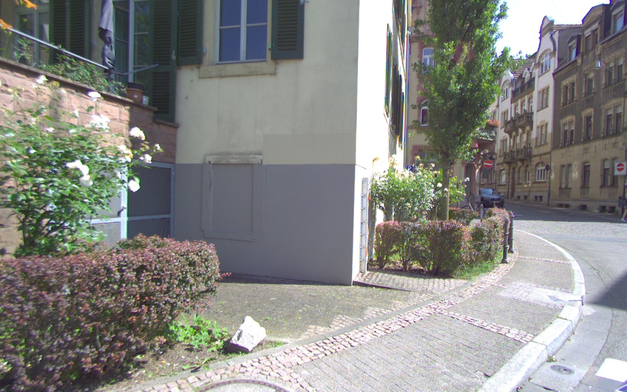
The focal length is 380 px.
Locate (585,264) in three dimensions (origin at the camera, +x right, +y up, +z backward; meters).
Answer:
(6.17, -1.50, -8.45)

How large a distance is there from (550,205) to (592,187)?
4.66 metres

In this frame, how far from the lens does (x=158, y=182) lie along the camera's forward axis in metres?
6.29

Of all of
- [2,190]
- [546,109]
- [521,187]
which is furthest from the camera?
[521,187]

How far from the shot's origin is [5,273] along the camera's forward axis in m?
3.69

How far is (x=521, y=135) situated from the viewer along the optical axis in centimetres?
4159

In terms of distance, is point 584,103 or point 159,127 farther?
point 584,103

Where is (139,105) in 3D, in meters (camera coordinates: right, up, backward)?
(-2.48, 1.24, -5.47)

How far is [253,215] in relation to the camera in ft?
19.6

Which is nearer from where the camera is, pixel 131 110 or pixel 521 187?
pixel 131 110

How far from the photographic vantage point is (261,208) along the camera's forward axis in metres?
5.90

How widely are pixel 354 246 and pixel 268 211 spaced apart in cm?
141

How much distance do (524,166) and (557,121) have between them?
7.79m

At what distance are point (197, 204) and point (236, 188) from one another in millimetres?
725

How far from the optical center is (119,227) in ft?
17.0

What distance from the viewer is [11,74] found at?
387 centimetres

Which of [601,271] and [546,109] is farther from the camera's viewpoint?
[546,109]

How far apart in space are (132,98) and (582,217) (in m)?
25.0

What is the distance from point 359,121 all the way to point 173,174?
310cm

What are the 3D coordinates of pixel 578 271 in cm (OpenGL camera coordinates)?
(493, -136, -694)

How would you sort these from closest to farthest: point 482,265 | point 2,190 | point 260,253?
point 2,190 < point 260,253 < point 482,265

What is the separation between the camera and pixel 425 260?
6.29 metres

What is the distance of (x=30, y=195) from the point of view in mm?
2713
